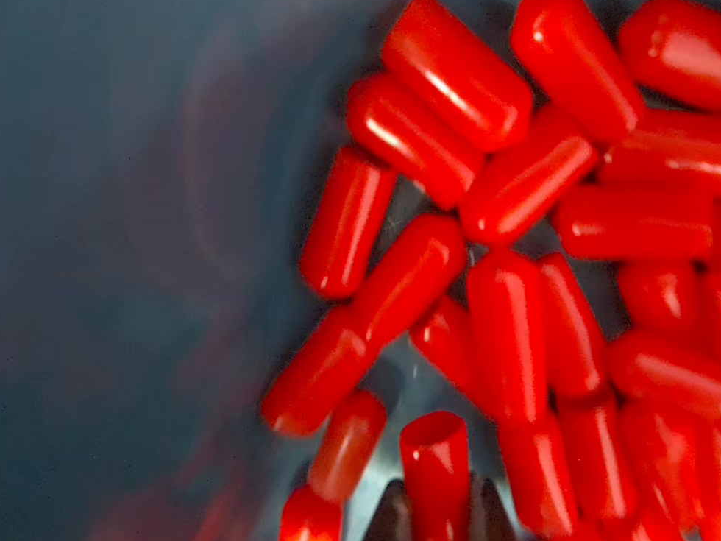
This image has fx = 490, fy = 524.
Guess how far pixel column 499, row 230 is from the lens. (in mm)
About 75mm from the camera.

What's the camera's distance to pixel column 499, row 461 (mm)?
Approximately 99mm.

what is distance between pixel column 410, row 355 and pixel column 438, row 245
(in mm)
Close to 27mm.

